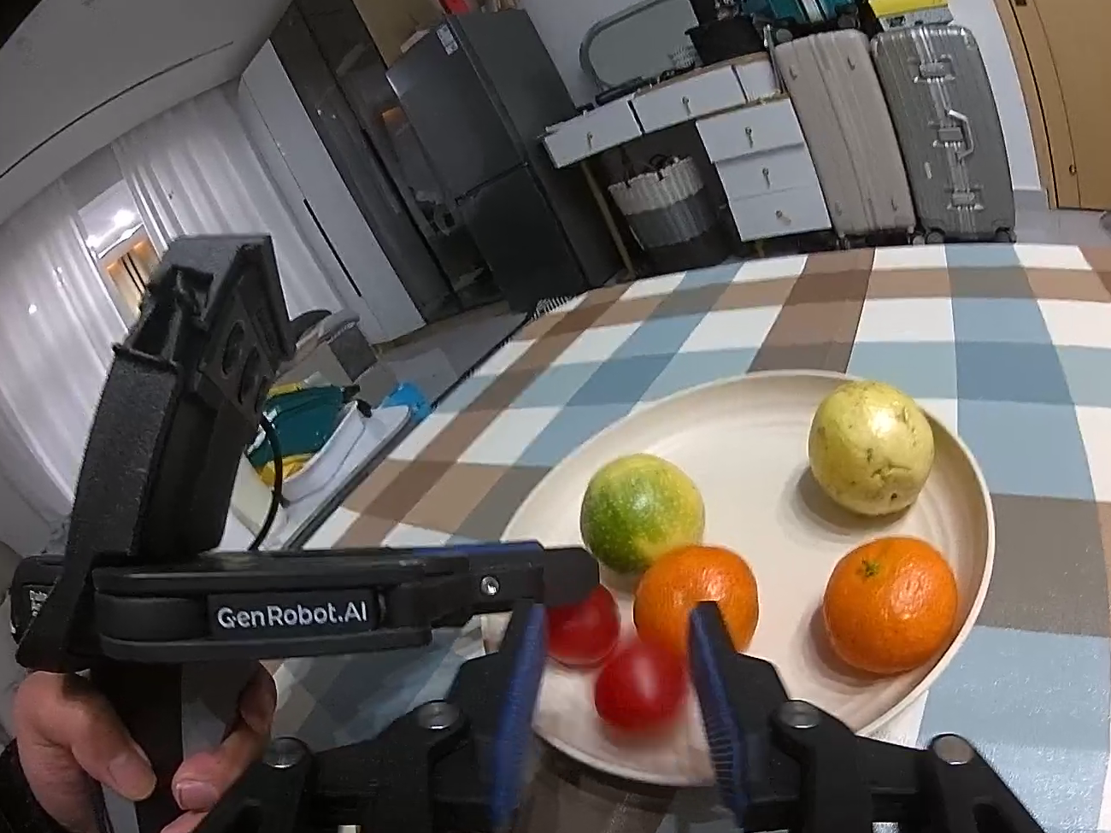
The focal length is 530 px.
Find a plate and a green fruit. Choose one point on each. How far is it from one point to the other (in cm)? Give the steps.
Plate: at (740, 435), depth ~ 25.3 cm
Green fruit: at (640, 508), depth ~ 18.3 cm
Gap in the image plane ~ 6.3 cm
Depth gap = 25.3 - 18.3 = 7.0 cm
Straight-line distance = sqrt(gap in the image plane**2 + depth gap**2) = sqrt(6.3**2 + 7.0**2) = 9.4 cm
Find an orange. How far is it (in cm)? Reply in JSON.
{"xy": [891, 593], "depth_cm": 12.7}
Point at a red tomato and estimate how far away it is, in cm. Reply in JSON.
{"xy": [640, 689], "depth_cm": 14.6}
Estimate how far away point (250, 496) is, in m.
0.636
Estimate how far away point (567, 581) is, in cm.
16.4
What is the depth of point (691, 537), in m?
0.186
